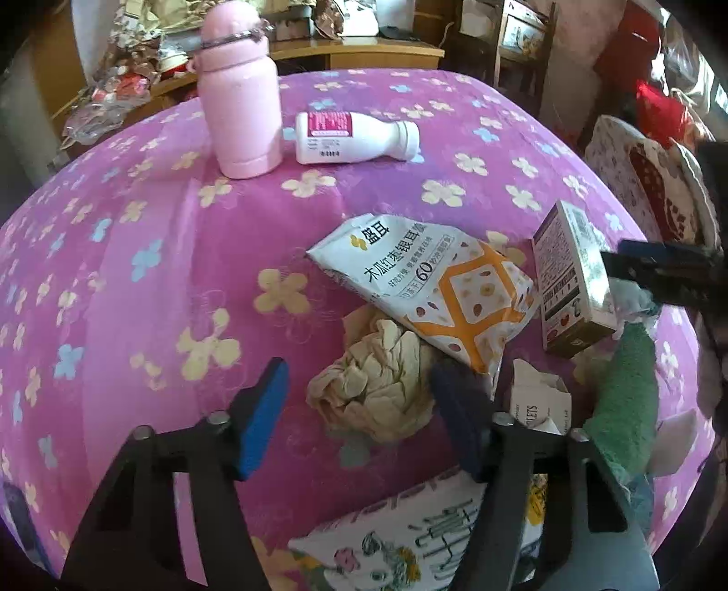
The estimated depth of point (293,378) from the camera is 14.5 centimeters.
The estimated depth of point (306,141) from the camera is 20.0 centimeters.
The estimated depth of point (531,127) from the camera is 34.9 centimeters.
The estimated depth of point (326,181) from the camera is 22.5 centimeters.
